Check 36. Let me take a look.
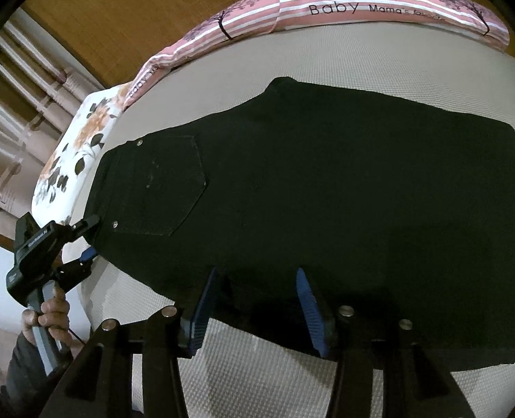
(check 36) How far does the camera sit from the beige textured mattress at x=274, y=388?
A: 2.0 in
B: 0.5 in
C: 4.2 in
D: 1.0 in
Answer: C: 4.2 in
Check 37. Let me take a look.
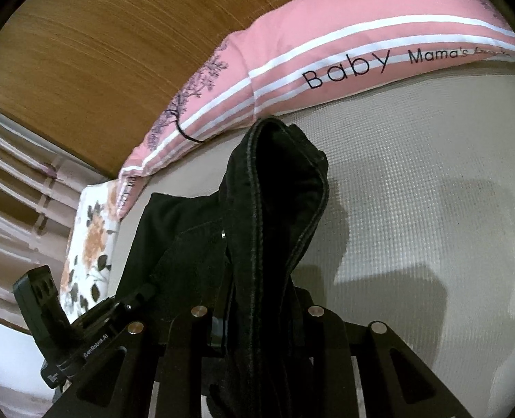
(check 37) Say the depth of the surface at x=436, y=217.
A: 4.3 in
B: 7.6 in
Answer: A: 4.3 in
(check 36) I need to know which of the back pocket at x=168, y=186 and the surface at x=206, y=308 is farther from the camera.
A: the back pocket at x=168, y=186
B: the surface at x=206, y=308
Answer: A: the back pocket at x=168, y=186
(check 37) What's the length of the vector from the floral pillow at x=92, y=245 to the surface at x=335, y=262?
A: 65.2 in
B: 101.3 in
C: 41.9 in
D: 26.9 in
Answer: D: 26.9 in
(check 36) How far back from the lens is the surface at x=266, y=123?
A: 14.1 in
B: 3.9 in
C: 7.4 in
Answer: C: 7.4 in
